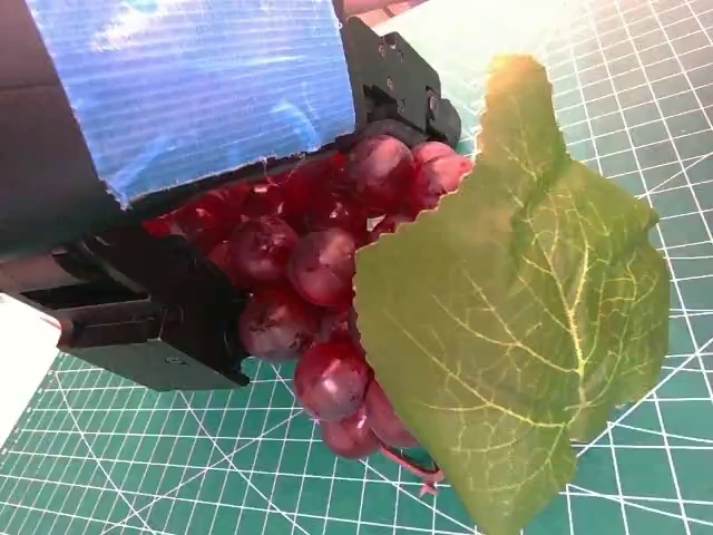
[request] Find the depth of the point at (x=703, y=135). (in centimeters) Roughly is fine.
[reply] 12
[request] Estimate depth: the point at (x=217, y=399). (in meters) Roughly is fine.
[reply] 0.15
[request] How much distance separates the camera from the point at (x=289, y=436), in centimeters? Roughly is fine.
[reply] 13
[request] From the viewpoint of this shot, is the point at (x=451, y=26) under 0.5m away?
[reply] yes
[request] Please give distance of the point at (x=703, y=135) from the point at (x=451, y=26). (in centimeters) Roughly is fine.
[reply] 15
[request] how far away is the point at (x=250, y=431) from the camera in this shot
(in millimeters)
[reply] 138
